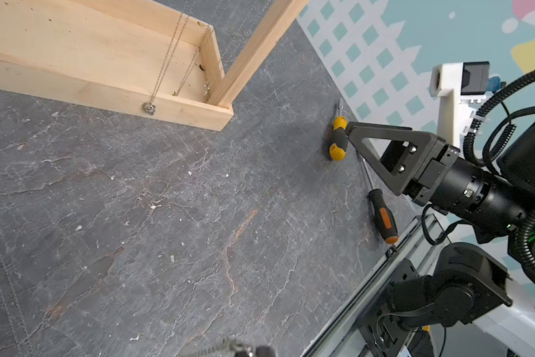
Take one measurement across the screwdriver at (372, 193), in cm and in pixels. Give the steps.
True size ≈ 16.5 cm
Edges: (361, 164), (393, 244)
Size in the image = √((393 − 361)² + (244 − 164)²) = 86 px
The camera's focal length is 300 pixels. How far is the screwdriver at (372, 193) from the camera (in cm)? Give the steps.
Depth = focal length × true size / size in the image = 300 × 16.5 / 86 = 57.6 cm
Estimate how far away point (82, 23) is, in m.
0.363
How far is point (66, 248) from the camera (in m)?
0.259
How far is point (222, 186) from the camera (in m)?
0.385
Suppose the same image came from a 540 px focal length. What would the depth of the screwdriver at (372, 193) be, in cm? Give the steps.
Depth = focal length × true size / size in the image = 540 × 16.5 / 86 = 103.6 cm
